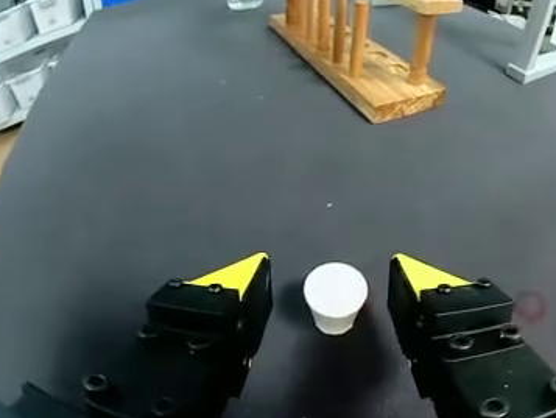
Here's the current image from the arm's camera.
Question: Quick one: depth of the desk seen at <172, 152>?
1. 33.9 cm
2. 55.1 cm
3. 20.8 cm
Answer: 3. 20.8 cm

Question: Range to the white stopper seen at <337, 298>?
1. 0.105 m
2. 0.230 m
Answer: 1. 0.105 m

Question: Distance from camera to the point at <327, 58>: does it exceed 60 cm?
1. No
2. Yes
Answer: 1. No

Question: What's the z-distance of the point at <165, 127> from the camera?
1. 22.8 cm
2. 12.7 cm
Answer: 1. 22.8 cm

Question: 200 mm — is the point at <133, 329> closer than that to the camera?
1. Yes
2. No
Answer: 1. Yes

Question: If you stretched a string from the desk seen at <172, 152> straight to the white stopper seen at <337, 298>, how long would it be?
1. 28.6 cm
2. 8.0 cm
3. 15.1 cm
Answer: 3. 15.1 cm

